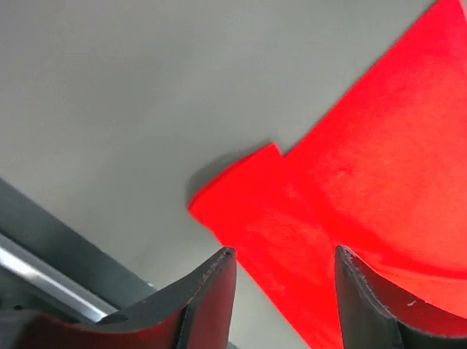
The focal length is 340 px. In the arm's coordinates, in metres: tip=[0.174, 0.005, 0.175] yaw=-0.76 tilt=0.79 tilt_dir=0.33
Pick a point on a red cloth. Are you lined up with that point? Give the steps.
Red cloth: pixel (406, 177)
Spot straight below the gripper: (207, 200)
Gap right in the picture ≈ 0.221 m
Gap up in the picture ≈ 0.011 m
Picture right, in the arm's axes = (cos(yaw), sin(yaw)) = (cos(-0.76), sin(-0.76)) = (0.725, -0.689)
Picture up, in the arm's axes = (-sin(yaw), cos(yaw)) = (0.689, 0.725)
Move = gap right * picture right + gap up * picture up = 0.221 * (0.725, -0.689) + 0.011 * (0.689, 0.725) = (0.168, -0.144) m
Target = tip + move = (0.174, 0.005) + (0.168, -0.144) = (0.342, -0.139) m
Distance to move = sqrt(0.168^2 + (-0.144)^2) = 0.221 m
Lined up (within 0.02 m)? 0.221 >= 0.02, so no
